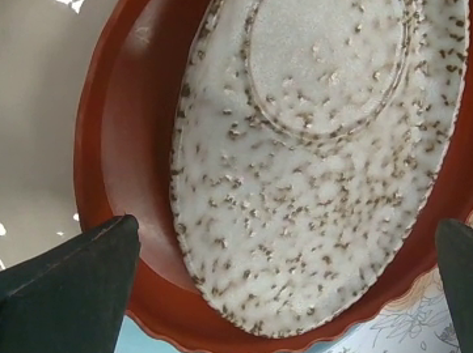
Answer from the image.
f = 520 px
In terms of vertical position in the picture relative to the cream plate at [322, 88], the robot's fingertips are further down.
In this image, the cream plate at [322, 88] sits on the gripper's right.
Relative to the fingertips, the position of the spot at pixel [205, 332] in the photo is lower.
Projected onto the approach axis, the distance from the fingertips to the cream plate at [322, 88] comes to 0.05 metres.
